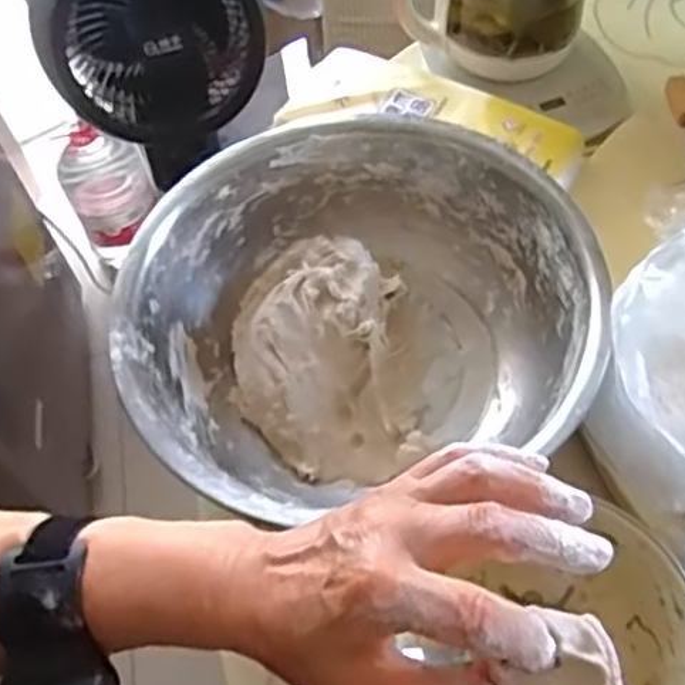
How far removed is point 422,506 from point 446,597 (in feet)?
0.132

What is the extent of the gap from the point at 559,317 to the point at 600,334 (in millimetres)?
92

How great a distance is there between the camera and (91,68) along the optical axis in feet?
3.013

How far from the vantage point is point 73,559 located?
367 mm

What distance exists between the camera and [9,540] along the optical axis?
0.378 meters

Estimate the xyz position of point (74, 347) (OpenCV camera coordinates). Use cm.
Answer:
(-53.0, 0.4, 171.3)

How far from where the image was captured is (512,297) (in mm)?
749

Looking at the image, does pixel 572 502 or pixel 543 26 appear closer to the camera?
pixel 572 502

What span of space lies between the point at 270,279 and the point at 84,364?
109.1 cm

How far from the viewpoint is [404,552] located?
31.7 cm

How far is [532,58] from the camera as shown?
0.857 metres

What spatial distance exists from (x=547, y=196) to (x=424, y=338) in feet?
0.577

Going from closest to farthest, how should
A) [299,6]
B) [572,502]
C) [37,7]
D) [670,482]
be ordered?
[572,502] < [670,482] < [37,7] < [299,6]

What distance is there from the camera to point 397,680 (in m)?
0.319

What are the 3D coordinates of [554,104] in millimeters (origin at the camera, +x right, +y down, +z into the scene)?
(235, -263, 868)

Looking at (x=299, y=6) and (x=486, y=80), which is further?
(x=299, y=6)

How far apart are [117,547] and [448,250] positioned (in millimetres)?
489

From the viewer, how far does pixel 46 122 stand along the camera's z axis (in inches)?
75.38

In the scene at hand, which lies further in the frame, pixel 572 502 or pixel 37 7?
pixel 37 7

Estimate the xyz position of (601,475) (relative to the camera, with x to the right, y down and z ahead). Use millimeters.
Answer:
(202, 103, 637)

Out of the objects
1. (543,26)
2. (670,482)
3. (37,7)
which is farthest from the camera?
(37,7)

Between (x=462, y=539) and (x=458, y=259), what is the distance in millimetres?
500

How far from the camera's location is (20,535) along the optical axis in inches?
15.03
